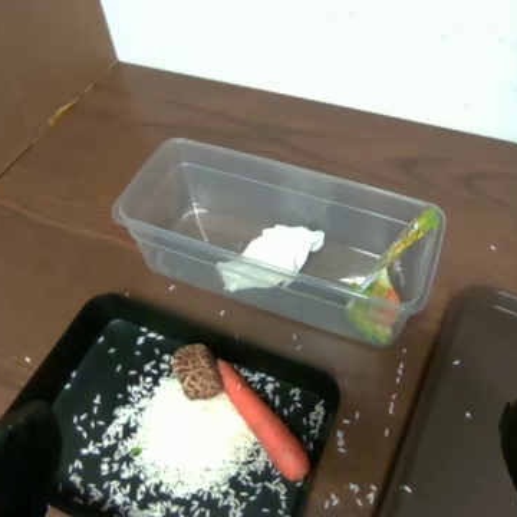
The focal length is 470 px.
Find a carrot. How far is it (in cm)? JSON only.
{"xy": [282, 445], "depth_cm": 39.7}
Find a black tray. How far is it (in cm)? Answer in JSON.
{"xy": [112, 316], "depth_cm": 49.2}
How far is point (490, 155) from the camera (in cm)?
65.1
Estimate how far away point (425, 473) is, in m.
0.41
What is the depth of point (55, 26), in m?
0.66
